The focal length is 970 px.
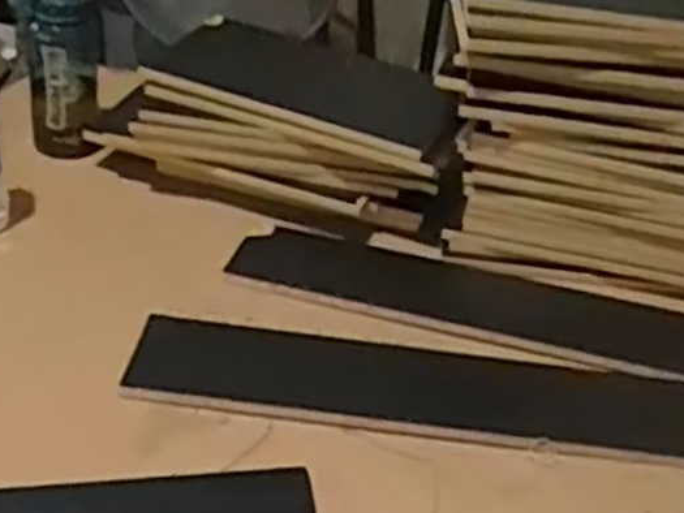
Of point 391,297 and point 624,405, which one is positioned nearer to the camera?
point 624,405

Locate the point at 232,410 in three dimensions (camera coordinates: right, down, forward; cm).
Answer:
(-10.3, 14.6, 92.1)

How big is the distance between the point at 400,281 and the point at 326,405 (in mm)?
248

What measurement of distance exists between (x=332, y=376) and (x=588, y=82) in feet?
1.406

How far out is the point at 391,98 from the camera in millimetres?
1506

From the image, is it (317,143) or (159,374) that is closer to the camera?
(159,374)

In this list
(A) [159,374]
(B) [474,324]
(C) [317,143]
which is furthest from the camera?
(C) [317,143]

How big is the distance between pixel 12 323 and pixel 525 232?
0.603 meters

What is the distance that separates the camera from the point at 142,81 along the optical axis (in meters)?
1.265

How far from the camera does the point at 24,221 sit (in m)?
1.132

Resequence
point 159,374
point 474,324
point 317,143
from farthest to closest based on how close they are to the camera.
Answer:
point 317,143
point 474,324
point 159,374

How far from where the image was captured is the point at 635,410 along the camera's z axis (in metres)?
0.950

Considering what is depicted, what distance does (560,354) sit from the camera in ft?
3.305

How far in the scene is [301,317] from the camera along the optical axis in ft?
3.356

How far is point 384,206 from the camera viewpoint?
1159mm

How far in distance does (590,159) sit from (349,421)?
42.1 centimetres

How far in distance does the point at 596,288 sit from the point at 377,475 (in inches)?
15.89

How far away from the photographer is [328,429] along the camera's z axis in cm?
90.5

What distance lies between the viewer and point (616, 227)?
1.107 meters

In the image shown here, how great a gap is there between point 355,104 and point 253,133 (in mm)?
351

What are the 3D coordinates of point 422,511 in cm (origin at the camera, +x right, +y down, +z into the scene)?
(7.0, 22.2, 84.3)

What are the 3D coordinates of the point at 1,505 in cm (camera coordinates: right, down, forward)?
(-27.1, 19.9, 78.3)

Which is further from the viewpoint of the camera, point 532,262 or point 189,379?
point 532,262
